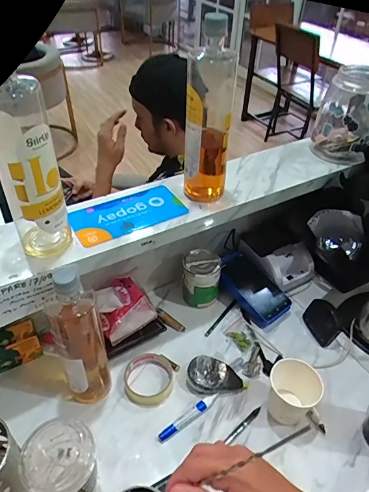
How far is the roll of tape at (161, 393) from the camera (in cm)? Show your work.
Edge pixels: (148, 353), (148, 407)
Physical size across the view ≈ 9.3 cm
Size in the image = 407 − 353 = 54 px
Focal length ≈ 380 px
Depth = focal length × physical size ÷ size in the image = 380 × 9.3 ÷ 54 = 65.4 cm
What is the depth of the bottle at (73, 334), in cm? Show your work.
Edge pixels: (60, 268), (98, 401)
Physical size across the view ≈ 20.7 cm
Size in the image = √((98 − 60)² + (401 − 268)²) = 138 px
Depth = focal length × physical size ÷ size in the image = 380 × 20.7 ÷ 138 = 57.0 cm
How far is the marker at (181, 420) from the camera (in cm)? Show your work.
Edge pixels: (158, 441), (205, 403)
Physical size across the view ≈ 9.7 cm
Size in the image = √((205 − 158)² + (441 − 403)²) = 60 px
Depth = focal length × physical size ÷ size in the image = 380 × 9.7 ÷ 60 = 61.4 cm
